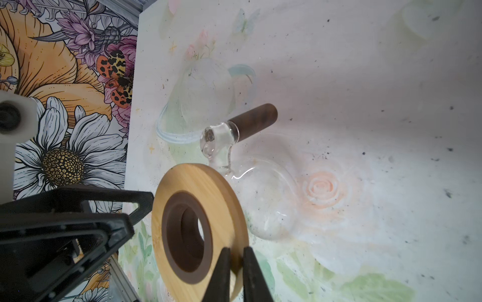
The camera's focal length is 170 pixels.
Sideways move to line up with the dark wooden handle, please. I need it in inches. Right by 1.0 inches.
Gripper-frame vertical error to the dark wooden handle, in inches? Up by 1.9 inches.
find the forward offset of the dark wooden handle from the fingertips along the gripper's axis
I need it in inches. Around 3.9 inches.
